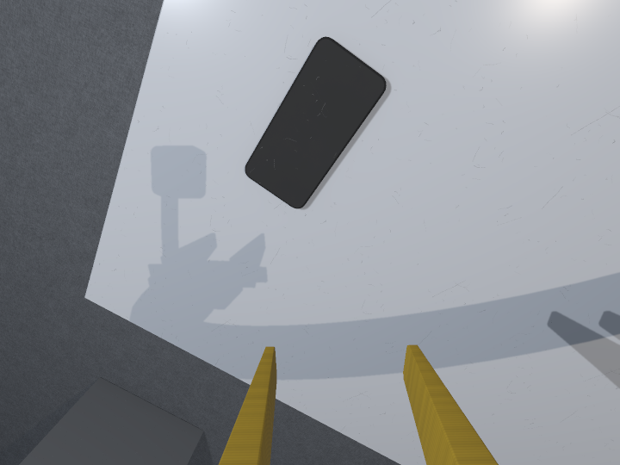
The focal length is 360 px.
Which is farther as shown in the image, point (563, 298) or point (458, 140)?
point (563, 298)

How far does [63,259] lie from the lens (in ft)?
4.76

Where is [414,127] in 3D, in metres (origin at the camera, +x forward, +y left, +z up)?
(0.327, -0.095, 0.096)

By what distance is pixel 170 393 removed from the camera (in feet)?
5.47

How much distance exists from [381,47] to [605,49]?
0.566ft

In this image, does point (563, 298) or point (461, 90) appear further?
point (563, 298)

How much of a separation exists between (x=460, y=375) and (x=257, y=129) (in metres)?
0.36

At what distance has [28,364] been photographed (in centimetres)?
176.1

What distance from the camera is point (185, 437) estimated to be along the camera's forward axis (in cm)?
166.1

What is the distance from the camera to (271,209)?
385 mm

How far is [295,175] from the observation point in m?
0.36

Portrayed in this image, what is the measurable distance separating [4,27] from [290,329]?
4.499 feet

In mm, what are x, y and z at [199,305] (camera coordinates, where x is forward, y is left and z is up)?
(455, 140, -92)

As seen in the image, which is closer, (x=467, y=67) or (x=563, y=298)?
(x=467, y=67)

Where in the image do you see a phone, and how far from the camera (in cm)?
(314, 122), 33.3 cm

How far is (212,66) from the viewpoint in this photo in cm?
33.7

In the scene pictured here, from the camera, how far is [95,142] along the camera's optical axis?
3.997 ft

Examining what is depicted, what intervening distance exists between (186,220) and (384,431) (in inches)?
15.04
